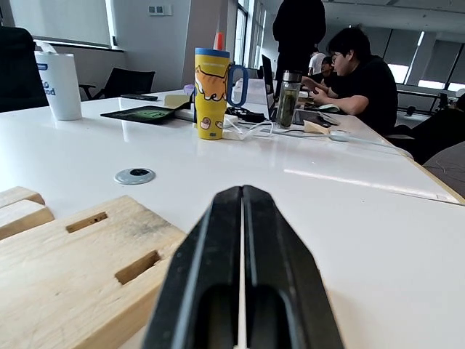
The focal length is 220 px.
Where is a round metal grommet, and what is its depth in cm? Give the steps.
Location: (134, 175)
Endpoints: (115, 176), (155, 176)
Size in pixels = 155 - 115 = 40 px
True size ≈ 6.0 cm
Distance from the camera = focal length · true size / size in pixels = 220 · 6.0 / 40 = 33.0 cm
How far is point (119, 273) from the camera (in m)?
0.166
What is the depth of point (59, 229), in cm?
19.9
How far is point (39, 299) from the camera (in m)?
0.141
